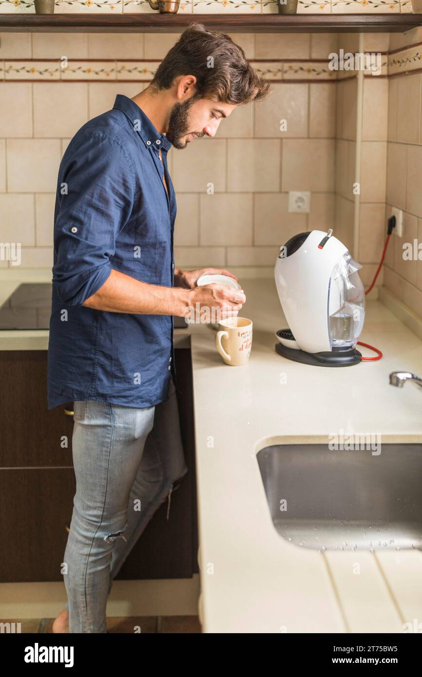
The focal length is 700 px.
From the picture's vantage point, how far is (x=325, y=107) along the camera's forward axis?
233 centimetres

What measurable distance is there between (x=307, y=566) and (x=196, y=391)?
62 centimetres

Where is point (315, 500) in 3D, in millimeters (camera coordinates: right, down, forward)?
(196, 306, 1330)

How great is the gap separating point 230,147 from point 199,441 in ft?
4.64

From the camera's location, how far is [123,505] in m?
1.62

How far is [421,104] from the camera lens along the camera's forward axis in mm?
1762

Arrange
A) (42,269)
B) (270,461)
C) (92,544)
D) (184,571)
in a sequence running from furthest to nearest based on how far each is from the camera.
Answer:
(42,269)
(184,571)
(92,544)
(270,461)

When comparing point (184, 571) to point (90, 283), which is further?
point (184, 571)

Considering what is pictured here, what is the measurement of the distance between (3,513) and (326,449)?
1.07 metres

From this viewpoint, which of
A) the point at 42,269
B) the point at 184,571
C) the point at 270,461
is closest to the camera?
the point at 270,461

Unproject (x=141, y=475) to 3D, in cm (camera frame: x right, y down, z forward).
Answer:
(-18, 36, 184)

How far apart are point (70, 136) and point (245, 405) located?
1.33 m

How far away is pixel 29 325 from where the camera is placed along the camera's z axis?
1828 millimetres

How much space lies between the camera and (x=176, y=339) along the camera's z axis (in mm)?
1818

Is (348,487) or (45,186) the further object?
(45,186)

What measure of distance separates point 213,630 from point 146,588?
1384 mm

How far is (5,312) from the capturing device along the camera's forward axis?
1.95m

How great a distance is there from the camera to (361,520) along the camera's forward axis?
132cm

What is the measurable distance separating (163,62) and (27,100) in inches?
38.2

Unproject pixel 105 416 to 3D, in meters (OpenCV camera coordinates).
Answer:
(-0.22, 0.17, 1.50)

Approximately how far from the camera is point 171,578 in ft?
6.72

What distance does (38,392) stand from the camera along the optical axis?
1855 millimetres
